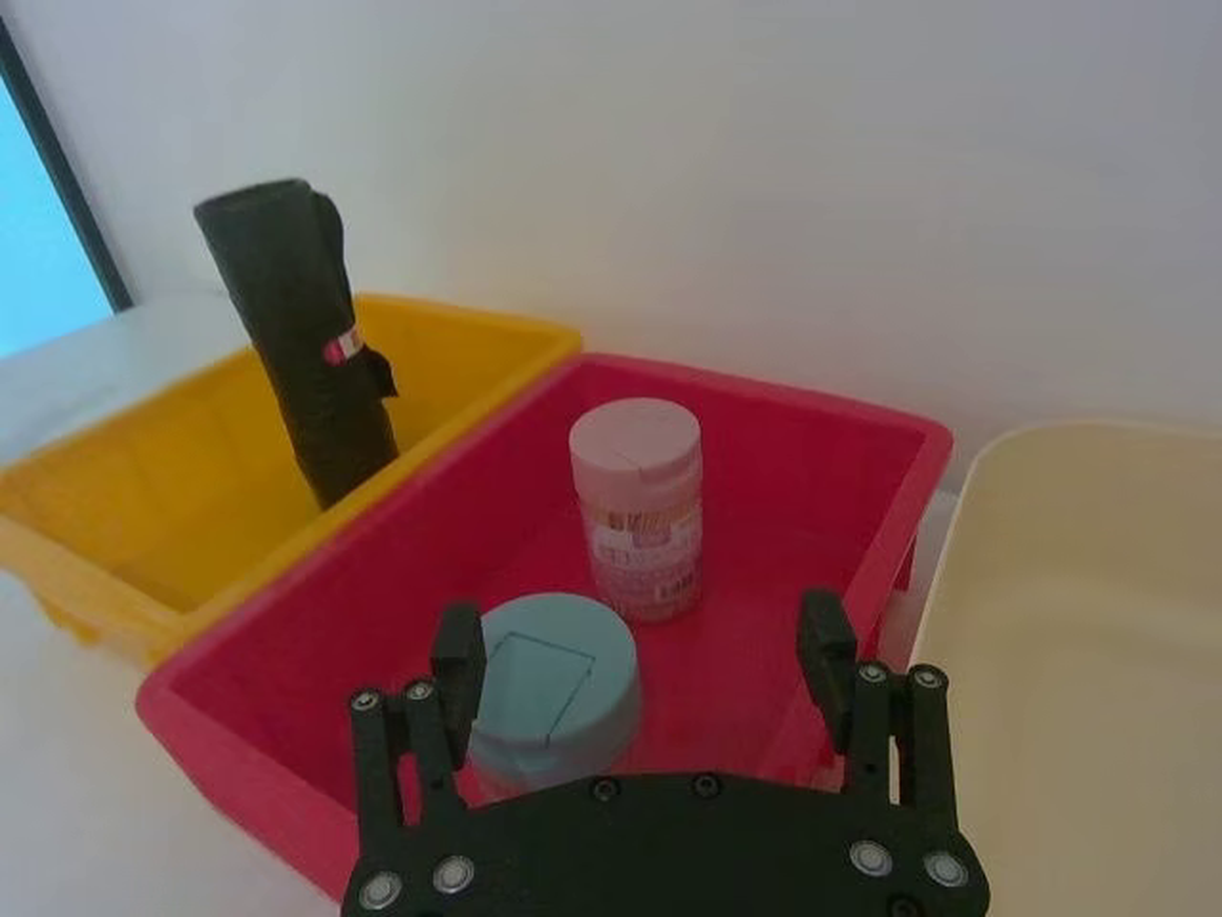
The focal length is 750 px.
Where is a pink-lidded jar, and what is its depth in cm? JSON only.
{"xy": [640, 501], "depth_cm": 26.7}
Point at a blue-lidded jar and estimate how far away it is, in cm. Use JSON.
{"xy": [556, 684], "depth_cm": 18.4}
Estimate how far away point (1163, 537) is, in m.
0.278
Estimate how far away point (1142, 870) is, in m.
0.219
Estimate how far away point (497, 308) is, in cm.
48.3
